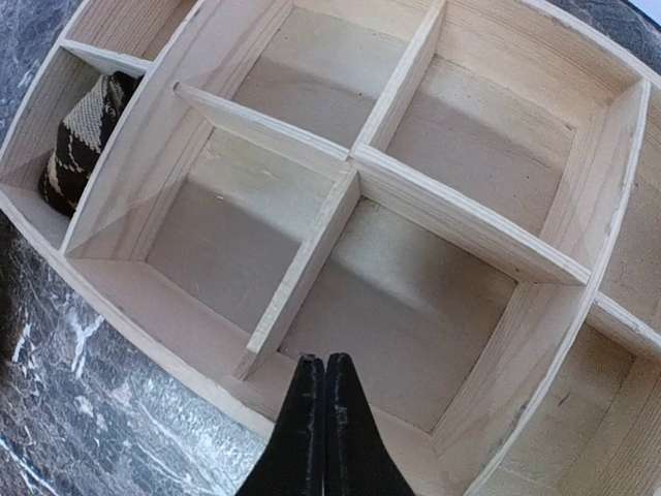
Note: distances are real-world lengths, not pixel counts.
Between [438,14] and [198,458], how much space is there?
21.3 centimetres

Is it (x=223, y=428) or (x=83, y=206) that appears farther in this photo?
(x=223, y=428)

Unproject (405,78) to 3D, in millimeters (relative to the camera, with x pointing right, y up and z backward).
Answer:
(27, 55, -102)

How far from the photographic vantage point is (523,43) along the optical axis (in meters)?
0.102

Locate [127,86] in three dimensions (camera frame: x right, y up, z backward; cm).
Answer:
(-8.1, 6.8, -12.3)

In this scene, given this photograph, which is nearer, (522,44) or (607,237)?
(607,237)

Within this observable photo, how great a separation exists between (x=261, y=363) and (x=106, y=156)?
91mm

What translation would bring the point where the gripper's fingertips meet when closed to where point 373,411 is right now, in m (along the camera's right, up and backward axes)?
(0.020, -0.034, -0.048)

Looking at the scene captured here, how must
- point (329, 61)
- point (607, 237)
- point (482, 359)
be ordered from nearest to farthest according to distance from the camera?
point (607, 237) < point (482, 359) < point (329, 61)

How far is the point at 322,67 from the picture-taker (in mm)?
146

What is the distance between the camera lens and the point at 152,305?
4.57 inches

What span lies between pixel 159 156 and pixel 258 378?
0.095m

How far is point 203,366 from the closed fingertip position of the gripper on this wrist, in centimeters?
3.9

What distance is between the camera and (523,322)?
106 mm

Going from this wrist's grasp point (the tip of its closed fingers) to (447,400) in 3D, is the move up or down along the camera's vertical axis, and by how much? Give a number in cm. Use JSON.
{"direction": "down", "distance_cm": 3.1}

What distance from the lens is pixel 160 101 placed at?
11.7 centimetres

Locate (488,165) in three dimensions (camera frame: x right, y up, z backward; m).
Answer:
(0.068, 0.034, -0.130)

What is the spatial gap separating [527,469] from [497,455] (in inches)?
2.87

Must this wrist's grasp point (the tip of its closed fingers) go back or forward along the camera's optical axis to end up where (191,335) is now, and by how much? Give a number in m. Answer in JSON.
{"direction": "forward", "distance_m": 0.030}

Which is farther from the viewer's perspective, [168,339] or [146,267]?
[146,267]

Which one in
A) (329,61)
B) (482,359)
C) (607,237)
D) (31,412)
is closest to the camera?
(607,237)

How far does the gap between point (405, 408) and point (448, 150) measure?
106 millimetres

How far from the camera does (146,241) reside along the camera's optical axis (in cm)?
14.8

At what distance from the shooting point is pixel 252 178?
147 mm

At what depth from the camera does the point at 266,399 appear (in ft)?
0.317

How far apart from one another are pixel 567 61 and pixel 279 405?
15.4cm

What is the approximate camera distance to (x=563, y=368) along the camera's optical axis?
0.393 ft
